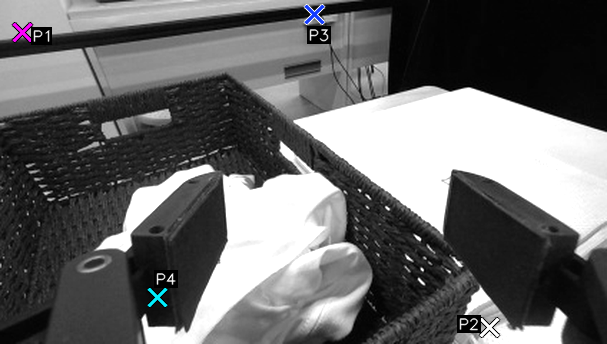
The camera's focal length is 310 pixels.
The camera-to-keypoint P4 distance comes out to 68 millimeters.
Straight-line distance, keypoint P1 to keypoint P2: 1457 millimeters.
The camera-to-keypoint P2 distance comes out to 234 millimeters.
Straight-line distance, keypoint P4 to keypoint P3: 1299 millimeters.
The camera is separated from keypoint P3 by 1198 millimeters.
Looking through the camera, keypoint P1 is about 1026 millimeters away.
